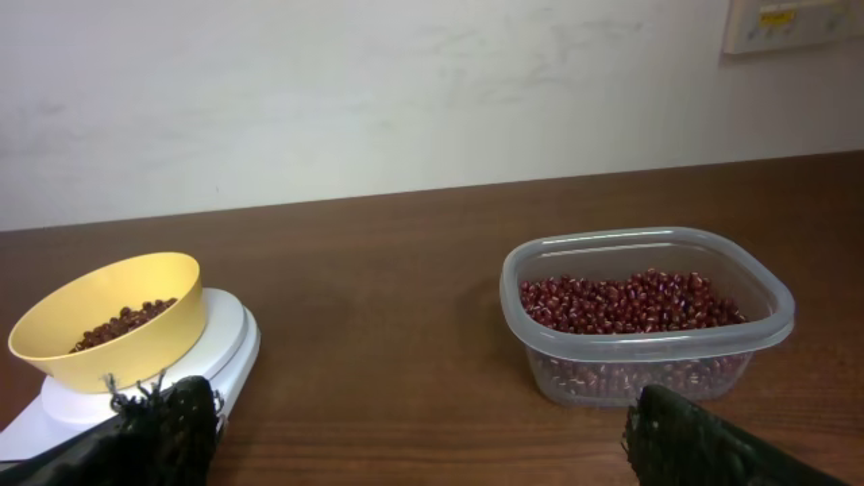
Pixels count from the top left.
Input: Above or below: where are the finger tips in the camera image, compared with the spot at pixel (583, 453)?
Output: above
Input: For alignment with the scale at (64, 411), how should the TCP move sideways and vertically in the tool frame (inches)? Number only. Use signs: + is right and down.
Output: (-9.5, 5.9)
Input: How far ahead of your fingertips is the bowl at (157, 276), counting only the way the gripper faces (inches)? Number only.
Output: 9.7
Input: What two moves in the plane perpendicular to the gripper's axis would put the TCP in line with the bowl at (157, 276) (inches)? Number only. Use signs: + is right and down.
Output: (-9.0, 4.2)
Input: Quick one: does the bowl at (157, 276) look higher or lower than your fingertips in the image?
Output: higher
